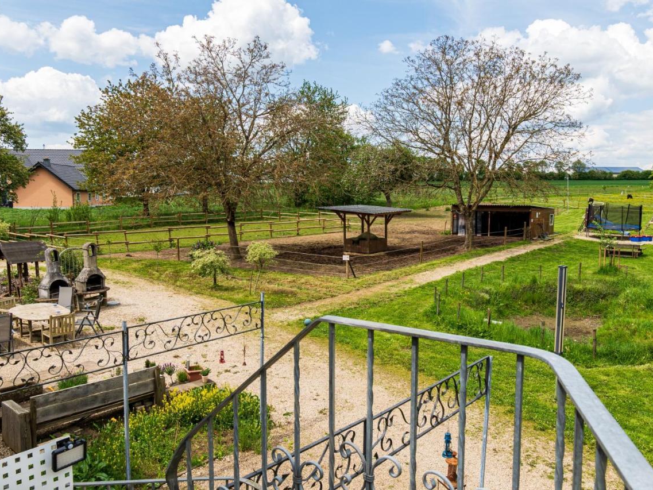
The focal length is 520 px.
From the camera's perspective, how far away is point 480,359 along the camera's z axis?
464 cm

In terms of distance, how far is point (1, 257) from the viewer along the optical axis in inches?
611

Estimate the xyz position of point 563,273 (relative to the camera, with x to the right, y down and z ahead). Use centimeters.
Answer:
(365, 44, 788)

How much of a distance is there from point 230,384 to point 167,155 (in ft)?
43.8

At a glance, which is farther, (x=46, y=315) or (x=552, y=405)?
(x=46, y=315)

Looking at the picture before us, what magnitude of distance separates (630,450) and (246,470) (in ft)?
21.1

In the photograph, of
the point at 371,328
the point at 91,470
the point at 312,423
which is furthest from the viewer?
the point at 312,423

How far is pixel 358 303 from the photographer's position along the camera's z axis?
14705 mm

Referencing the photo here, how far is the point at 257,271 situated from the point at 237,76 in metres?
8.02

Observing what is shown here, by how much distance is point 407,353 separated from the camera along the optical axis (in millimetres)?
10873

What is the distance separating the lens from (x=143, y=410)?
8086 millimetres

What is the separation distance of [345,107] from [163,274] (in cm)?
2394

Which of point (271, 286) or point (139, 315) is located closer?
point (139, 315)

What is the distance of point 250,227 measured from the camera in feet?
117

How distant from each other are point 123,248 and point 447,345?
64.0 ft

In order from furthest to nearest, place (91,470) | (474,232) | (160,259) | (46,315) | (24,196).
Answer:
(24,196), (474,232), (160,259), (46,315), (91,470)

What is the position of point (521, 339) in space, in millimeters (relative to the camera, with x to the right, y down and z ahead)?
(4351, 2099, 11406)

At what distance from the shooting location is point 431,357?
413 inches

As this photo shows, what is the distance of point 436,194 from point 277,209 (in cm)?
1606

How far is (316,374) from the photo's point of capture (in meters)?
9.90

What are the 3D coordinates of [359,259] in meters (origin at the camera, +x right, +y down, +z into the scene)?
(1.43, 0.65, 22.59)

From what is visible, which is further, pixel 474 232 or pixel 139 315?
pixel 474 232

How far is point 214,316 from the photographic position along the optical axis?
44.5 ft
